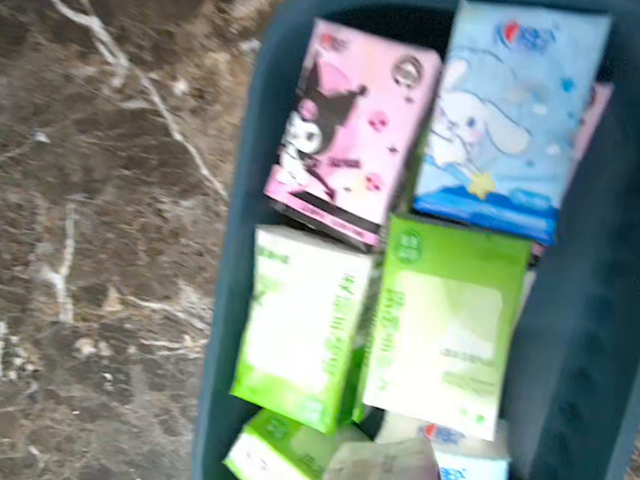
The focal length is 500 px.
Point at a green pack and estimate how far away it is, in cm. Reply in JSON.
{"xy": [453, 273], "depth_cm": 18.6}
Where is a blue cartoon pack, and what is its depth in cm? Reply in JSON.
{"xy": [522, 59], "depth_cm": 17.6}
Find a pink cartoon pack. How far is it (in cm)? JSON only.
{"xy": [369, 77], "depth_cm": 18.8}
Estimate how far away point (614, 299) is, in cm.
21.0
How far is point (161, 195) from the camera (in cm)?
28.9
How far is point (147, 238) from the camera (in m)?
0.294
